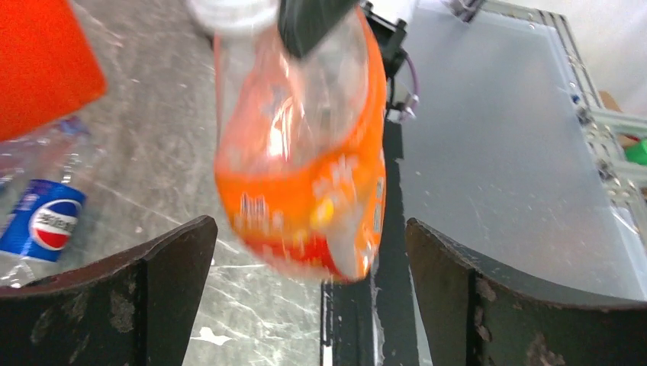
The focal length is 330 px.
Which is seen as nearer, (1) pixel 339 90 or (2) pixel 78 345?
(2) pixel 78 345

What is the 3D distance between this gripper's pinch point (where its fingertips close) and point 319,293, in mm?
280

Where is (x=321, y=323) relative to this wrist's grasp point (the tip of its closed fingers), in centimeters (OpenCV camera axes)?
(0.5, 14.8, 24.2)

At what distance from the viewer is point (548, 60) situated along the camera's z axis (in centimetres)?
69.9

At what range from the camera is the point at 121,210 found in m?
0.396

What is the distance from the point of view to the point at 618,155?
0.615m

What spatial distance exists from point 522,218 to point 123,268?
56.2cm

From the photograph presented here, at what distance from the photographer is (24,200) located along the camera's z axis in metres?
0.327

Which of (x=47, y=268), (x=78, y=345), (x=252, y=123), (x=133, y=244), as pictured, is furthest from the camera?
(x=133, y=244)

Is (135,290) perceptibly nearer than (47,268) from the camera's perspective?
Yes

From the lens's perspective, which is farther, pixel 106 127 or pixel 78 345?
pixel 106 127

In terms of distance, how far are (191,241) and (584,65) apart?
0.907 meters

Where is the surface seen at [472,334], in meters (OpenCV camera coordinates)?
(0.038, 0.038, 0.084)

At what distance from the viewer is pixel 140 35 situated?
1.666 ft

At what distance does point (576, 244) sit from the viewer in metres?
0.514

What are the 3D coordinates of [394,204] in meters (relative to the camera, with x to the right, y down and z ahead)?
(0.103, 0.028, 0.470)

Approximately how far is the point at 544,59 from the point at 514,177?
1.107 feet

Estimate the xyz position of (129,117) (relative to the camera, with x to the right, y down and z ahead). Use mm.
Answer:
(-265, -93, 448)

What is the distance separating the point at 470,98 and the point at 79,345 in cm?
64.9

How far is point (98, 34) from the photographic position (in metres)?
0.493

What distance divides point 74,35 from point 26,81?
0.236 feet

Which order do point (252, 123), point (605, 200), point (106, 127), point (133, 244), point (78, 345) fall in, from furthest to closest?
point (605, 200), point (106, 127), point (133, 244), point (252, 123), point (78, 345)

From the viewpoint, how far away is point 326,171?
10.7 cm

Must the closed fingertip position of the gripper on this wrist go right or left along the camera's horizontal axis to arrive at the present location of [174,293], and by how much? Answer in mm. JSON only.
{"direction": "left", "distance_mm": 43}

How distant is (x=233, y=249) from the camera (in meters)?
0.404

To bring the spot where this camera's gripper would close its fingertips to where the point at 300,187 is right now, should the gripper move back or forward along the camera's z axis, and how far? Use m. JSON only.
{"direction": "back", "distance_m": 0.043}

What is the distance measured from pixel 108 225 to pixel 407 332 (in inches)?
15.03
